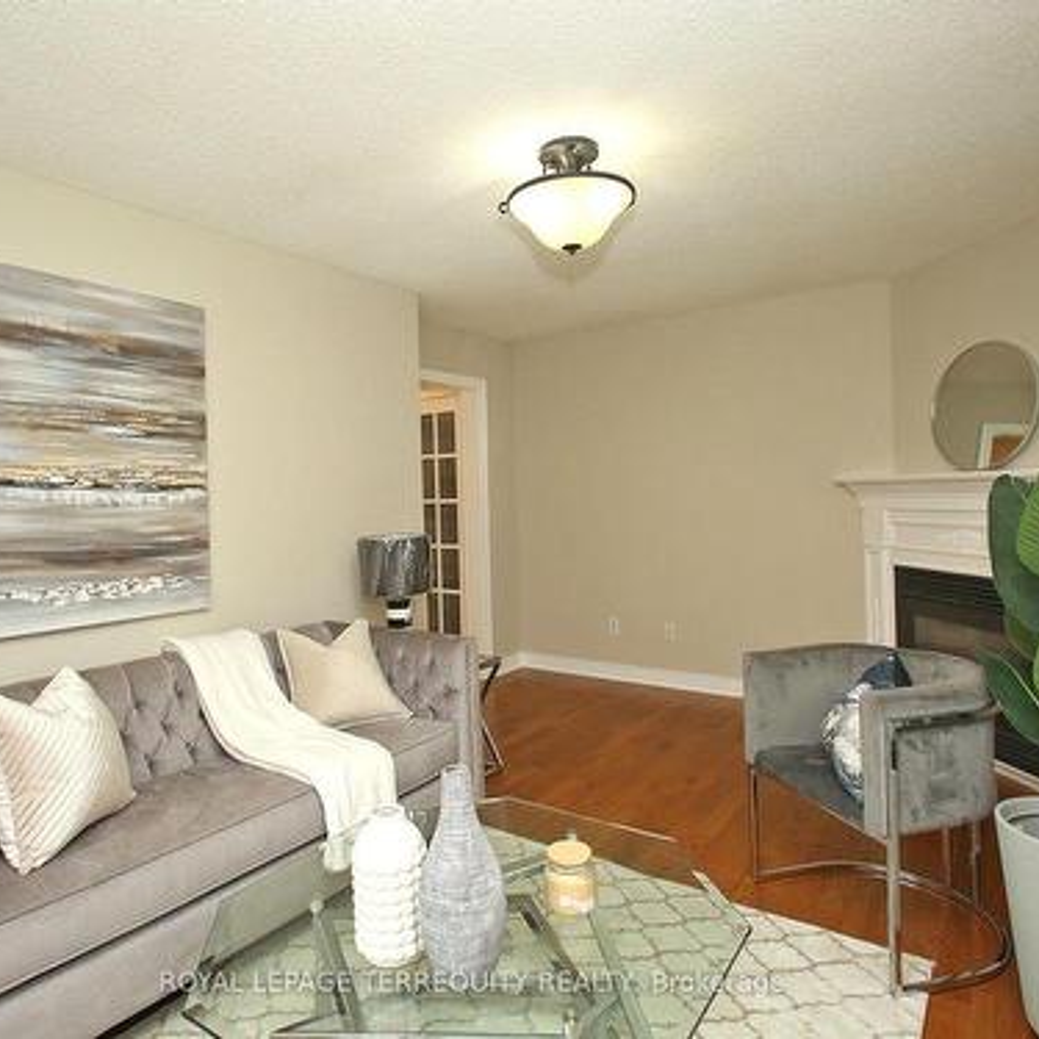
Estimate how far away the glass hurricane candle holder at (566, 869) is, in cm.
172.6
